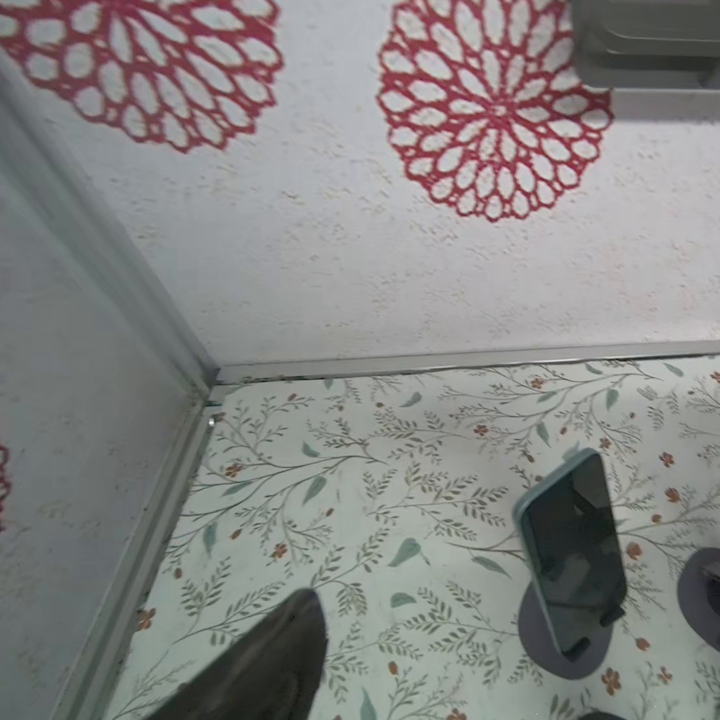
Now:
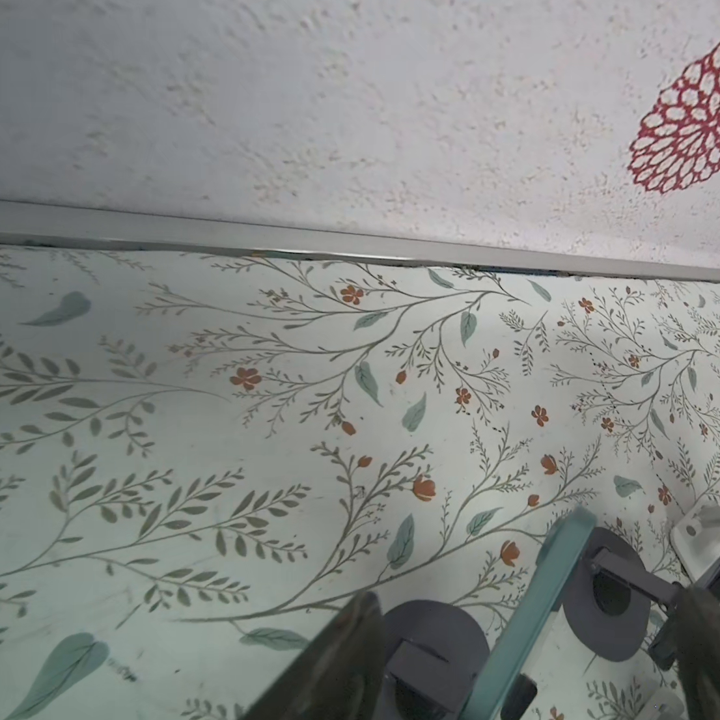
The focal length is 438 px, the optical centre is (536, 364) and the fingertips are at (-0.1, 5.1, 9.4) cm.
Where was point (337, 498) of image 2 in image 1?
[521, 497]
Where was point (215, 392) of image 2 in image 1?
[467, 437]
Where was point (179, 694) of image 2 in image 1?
[444, 576]
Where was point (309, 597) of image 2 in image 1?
[505, 546]
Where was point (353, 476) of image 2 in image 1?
[531, 485]
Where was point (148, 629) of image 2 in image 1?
[435, 543]
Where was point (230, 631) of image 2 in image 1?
[467, 554]
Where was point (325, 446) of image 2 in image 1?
[517, 468]
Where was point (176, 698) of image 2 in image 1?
[443, 577]
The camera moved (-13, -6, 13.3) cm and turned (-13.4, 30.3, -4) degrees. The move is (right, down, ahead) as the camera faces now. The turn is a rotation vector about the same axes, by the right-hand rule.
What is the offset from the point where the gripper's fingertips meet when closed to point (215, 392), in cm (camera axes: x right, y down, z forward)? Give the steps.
Same point in image 1: (467, 437)
Lens distortion: small, but non-square pixels can throw off triangulation
Depth ≈ 25.8 cm
Right of the camera = (x - centre x) * depth / focal length = (215 - 536) * 25.8 / 438 = -18.9 cm
Down from the camera = (y - centre y) * depth / focal length = (392 - 364) * 25.8 / 438 = 1.6 cm
From the fingertips = (right, down, depth) - fingertips = (-18.9, 1.6, 25.8) - (-0.1, 5.1, 9.4) = (-18.8, -3.5, 16.4) cm
Between the fingers? no
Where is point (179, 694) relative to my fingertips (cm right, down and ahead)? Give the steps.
Same point in image 1: (444, 576)
Lens distortion: small
With the camera's turn undone = (444, 576) rotated by (13.4, -30.3, 4) degrees = (149, 485)
Parallax in y = 485 - 694 = -209 px
Pixels from centre = 485 - 364 = 121 px
Depth = (focal length * move down - pixels from centre * move ahead) / parallax = (438 * (-6) - 121 * 13.3) / (-209) = (-2628 - 1609.3) / (-209) = -4237.3 / (-209) = 20.3 cm
Right of the camera ≈ -16.6 cm
Down from the camera ≈ 14.4 cm
From the fingertips = (right, down, depth) - fingertips = (-16.6, 14.4, 20.3) - (-0.1, 5.1, 9.4) = (-16.5, 9.3, 10.9) cm
Between the fingers? no
